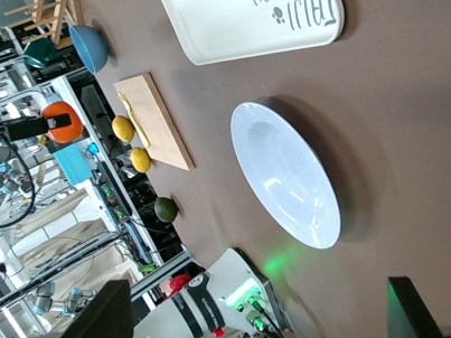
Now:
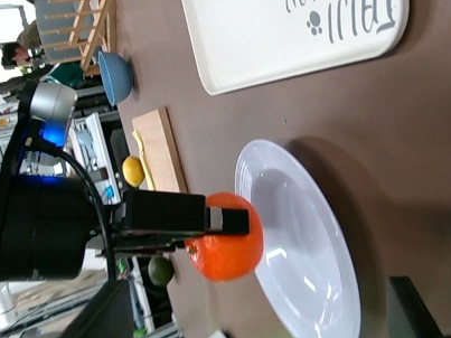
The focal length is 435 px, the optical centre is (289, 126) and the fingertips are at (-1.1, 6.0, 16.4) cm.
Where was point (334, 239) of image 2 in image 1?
[314, 166]
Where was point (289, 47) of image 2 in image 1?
[260, 31]
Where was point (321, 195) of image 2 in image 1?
[301, 138]
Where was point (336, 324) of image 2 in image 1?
[324, 222]
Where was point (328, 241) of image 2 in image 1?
[310, 168]
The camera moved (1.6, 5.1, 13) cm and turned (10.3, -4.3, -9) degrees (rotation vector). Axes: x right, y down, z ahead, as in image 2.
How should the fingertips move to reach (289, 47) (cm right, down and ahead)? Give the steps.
In image 1: (260, 31)
Lens distortion: small
With the camera's turn undone = (260, 31) rotated by (-10.3, 4.3, 9) degrees = (302, 110)
Parallax in y = 110 - 47 = 63 px
Pixels from centre = 110 - 126 = -16 px
Depth = (focal length * move down - pixels from centre * move ahead) / parallax = (435 * 5.1 - (-16) * 13) / 63 = (2218.5 - (-208)) / 63 = 2426.5 / 63 = 38.5 cm
Right of the camera = (x - centre x) * depth / focal length = (289 - 289) * 38.5 / 435 = 0.0 cm
Down from the camera = (y - centre y) * depth / focal length = (47 - 126) * 38.5 / 435 = -7.0 cm
From the fingertips = (right, down, depth) - fingertips = (0.0, -7.0, 38.5) - (-1.1, 6.0, 16.4) = (1.1, -13.0, 22.1) cm
If I closed now, would that point be between the fingertips? no
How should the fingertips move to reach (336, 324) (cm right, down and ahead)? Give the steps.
In image 1: (324, 222)
Lens distortion: small
With the camera's turn undone = (324, 222) rotated by (-10.3, 4.3, 9) degrees = (337, 317)
Parallax in y = 317 - 324 = -7 px, too small to triangulate
Estimated depth ~ 39.0 cm
Right of the camera = (x - centre x) * depth / focal length = (336 - 289) * 39.0 / 435 = 4.2 cm
Down from the camera = (y - centre y) * depth / focal length = (324 - 126) * 39.0 / 435 = 17.8 cm
From the fingertips = (right, down, depth) - fingertips = (4.2, 17.8, 39.0) - (-1.1, 6.0, 16.4) = (5.3, 11.8, 22.6) cm
If I closed now, would that point be between the fingertips? no
